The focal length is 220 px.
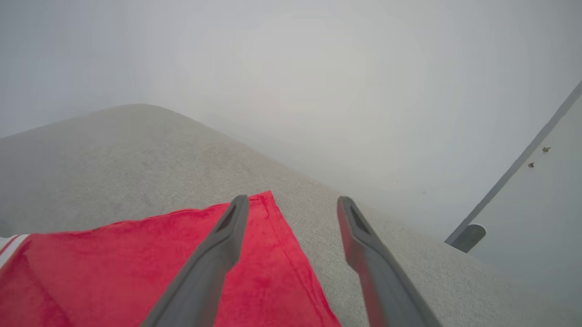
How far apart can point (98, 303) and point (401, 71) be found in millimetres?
549

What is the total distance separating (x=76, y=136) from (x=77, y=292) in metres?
0.300

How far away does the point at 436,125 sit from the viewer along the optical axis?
0.447 m

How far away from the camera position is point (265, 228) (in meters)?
0.272

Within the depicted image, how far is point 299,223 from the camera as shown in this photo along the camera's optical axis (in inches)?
11.72

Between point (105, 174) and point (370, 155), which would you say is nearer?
point (105, 174)

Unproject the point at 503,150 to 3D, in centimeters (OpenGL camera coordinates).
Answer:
(40.3, 2.3, -41.0)

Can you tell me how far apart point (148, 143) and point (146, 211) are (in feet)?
0.533

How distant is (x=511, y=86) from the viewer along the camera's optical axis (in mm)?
361

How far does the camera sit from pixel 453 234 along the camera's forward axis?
1.787ft

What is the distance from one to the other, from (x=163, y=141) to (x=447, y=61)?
0.523 m

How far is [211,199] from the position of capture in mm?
306

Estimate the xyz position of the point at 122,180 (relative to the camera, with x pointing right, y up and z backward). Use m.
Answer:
(-0.237, -0.025, -0.311)

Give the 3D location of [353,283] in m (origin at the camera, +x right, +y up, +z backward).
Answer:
(0.070, -0.133, -0.244)

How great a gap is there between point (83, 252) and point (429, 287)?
1.263ft

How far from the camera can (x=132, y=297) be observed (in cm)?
20.1

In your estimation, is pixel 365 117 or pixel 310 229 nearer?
pixel 310 229

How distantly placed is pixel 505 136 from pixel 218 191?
51.3cm

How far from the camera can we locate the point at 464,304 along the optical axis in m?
0.249

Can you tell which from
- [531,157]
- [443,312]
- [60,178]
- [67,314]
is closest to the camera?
[67,314]

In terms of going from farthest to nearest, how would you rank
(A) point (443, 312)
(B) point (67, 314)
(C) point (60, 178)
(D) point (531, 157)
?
(D) point (531, 157)
(C) point (60, 178)
(A) point (443, 312)
(B) point (67, 314)

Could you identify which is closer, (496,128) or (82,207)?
(82,207)

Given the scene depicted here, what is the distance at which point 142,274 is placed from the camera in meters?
0.216
